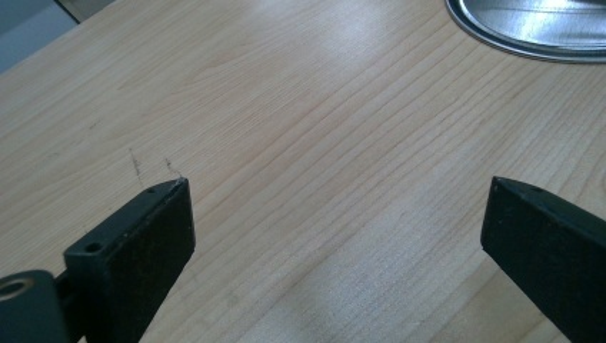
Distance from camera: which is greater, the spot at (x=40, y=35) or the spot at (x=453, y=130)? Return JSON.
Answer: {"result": "spot at (x=40, y=35)"}
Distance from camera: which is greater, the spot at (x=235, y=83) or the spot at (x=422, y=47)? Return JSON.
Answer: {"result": "spot at (x=235, y=83)"}
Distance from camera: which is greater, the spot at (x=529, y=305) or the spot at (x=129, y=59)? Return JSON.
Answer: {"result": "spot at (x=129, y=59)"}
